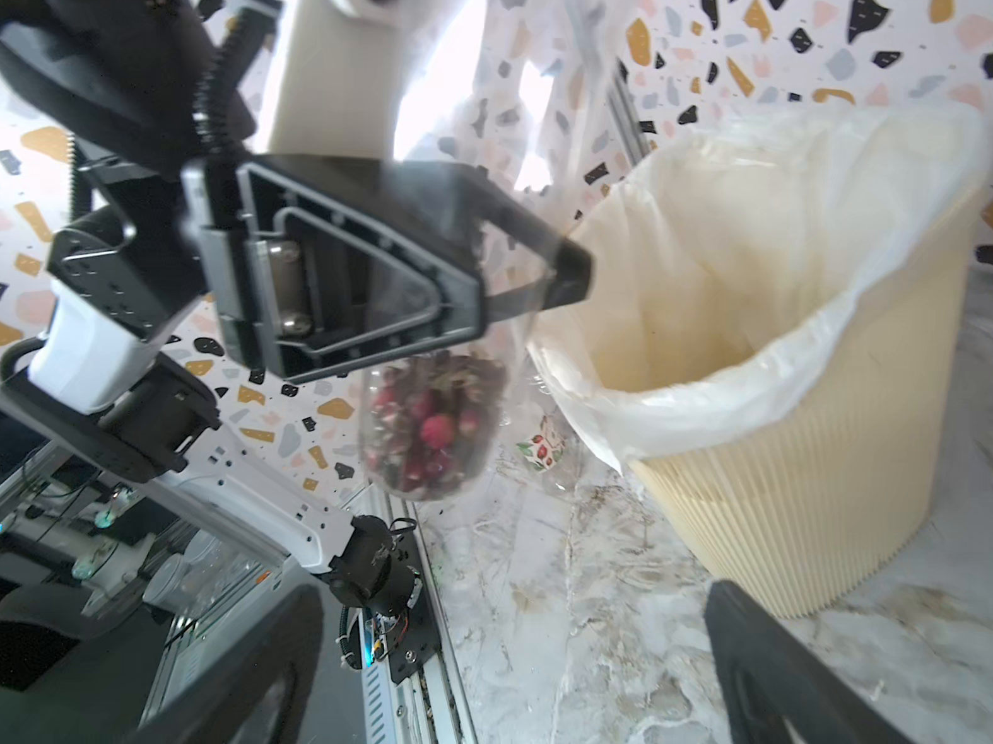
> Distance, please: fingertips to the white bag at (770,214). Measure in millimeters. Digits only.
373
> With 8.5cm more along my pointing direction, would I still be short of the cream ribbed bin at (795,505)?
Yes
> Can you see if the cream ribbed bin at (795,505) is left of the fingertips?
No
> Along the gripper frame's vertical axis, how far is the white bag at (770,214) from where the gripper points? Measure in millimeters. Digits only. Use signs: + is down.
-33
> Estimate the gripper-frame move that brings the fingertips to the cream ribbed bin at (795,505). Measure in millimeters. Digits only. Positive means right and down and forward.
(169, 100, 133)
